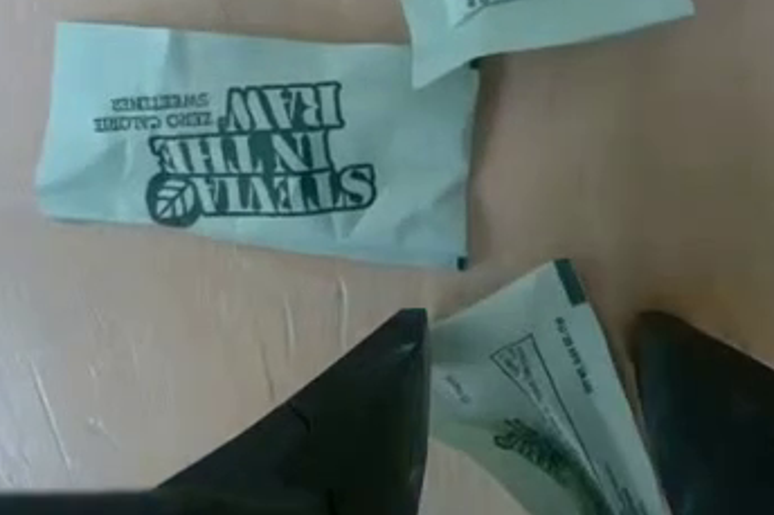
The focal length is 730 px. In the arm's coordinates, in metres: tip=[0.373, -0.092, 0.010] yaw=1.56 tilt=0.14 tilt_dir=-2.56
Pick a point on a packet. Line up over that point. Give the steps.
Packet: pixel (536, 345)
Going straight down, the gripper lands at: (537, 343)
Gap right in the picture ≈ 0.000 m
Gap up in the picture ≈ 0.000 m
Picture right, in the arm's axes = (cos(yaw), sin(yaw)) = (cos(1.56), sin(1.56)) = (0.011, 1.000)
Picture up, in the arm's axes = (-sin(yaw), cos(yaw)) = (-1.000, 0.011)
Move = gap right · picture right + gap up · picture up = 0.000 · (0.011, 1.000) + 0.000 · (-1.000, 0.011) = (0.000, 0.000) m
New position = tip + move = (0.373, -0.092) + (0.000, 0.000) = (0.373, -0.092) m
Length of the move = √(0.000² + 0.000²) = 0.000 m
Lined up before the move (within 0.02 m)? 0.000 < 0.02, so yes
